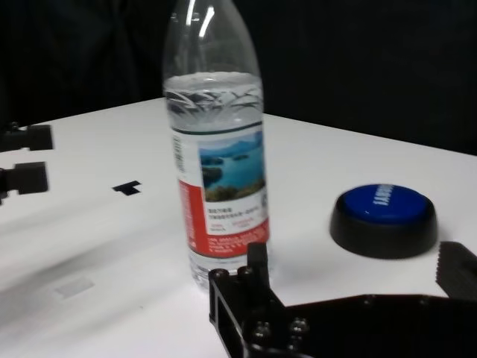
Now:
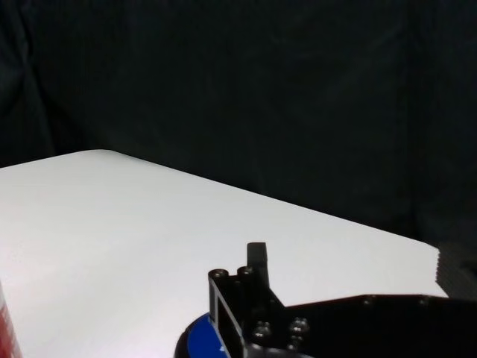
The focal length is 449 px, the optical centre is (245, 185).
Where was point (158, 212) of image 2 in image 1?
hidden
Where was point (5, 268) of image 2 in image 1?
[162, 177]
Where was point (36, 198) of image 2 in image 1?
[149, 133]
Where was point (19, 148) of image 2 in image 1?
[109, 94]
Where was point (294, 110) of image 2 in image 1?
[381, 53]
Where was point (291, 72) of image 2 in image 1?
[383, 22]
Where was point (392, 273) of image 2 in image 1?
[469, 177]
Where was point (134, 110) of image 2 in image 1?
hidden
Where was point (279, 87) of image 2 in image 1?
[370, 35]
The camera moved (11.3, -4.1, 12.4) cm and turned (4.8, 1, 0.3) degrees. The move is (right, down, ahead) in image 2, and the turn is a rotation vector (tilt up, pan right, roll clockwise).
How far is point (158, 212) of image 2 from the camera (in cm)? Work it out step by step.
Match in image 1: hidden, so can't triangulate
Estimated depth: about 53.5 cm
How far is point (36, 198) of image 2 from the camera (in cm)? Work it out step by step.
Match in image 1: (149, 133)
Lens distortion: small
With the camera's turn undone = (149, 133) rotated by (-4.8, -1, -0.3) degrees = (141, 171)
Disparity in x = 141 - 36 = 105 px
Pixels from centre = 141 - 245 = -104 px
Depth = (focal length * move right - pixels from centre * move ahead) / disparity = (449 * 11.3 - (-104) * 12.4) / 105 = (5073.7 - (-1289.6)) / 105 = 6363.3 / 105 = 60.6 cm
